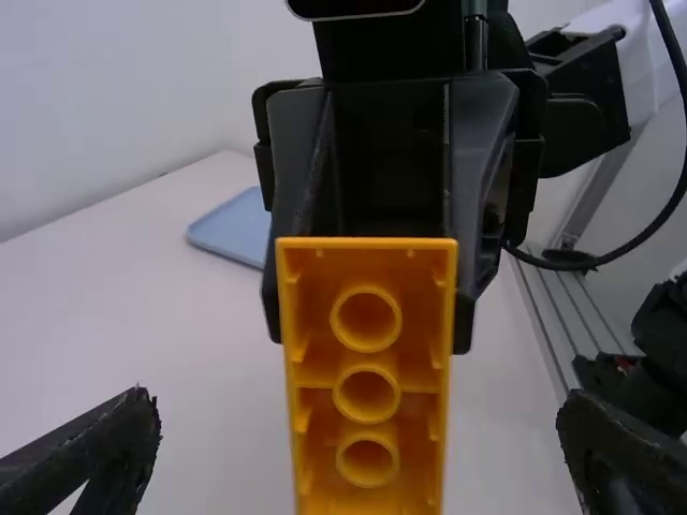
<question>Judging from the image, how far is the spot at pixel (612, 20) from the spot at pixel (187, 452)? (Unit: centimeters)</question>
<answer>Somewhere around 38.8 cm.</answer>
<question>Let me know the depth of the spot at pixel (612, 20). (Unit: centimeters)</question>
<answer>I'd estimate 21.5 cm.</answer>
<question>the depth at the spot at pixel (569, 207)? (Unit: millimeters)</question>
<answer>878 mm.</answer>
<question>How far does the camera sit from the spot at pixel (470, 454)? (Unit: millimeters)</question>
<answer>That's 394 mm.</answer>
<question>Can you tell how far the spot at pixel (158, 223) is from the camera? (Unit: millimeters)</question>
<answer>591 mm from the camera.</answer>
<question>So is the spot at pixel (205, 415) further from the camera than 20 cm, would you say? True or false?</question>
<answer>True</answer>
